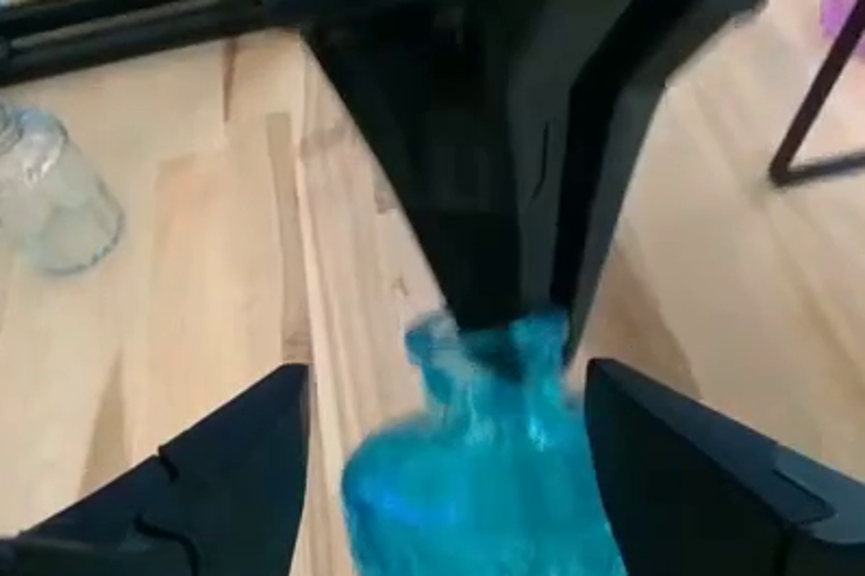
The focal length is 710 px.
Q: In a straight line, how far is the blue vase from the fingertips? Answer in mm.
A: About 32 millimetres.
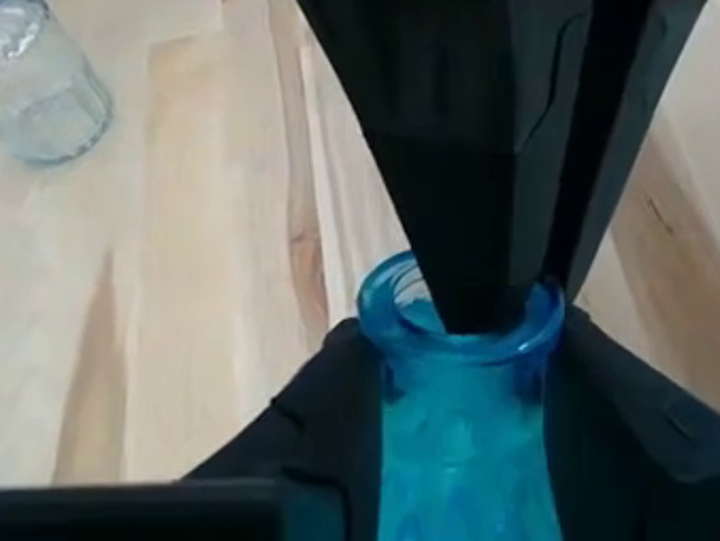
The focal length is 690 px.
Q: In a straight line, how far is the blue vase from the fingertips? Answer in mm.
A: About 28 millimetres.
